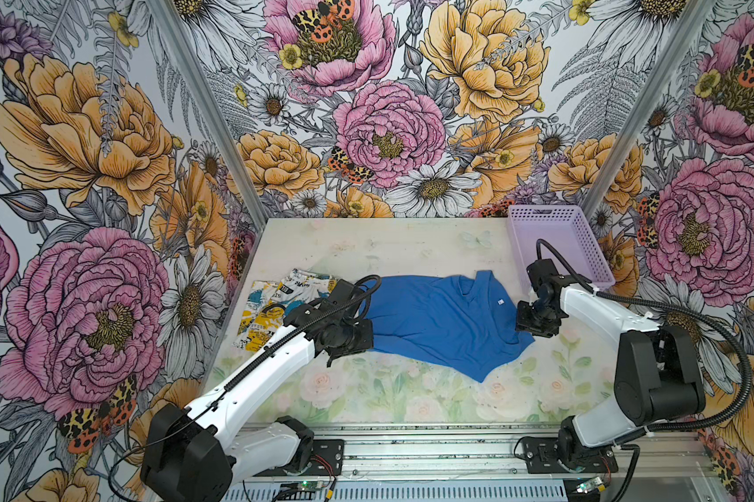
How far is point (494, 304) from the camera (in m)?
1.003
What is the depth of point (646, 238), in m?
0.953
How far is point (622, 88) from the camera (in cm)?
91.1
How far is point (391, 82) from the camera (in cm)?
90.6
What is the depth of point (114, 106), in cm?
64.5
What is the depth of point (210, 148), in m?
0.957
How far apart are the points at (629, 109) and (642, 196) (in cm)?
25.0
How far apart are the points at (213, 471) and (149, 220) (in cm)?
57.2
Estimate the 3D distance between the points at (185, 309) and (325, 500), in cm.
56.3
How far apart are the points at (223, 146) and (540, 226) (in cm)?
106.6
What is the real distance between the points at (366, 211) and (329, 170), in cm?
21.4
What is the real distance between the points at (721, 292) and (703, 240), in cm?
12.2
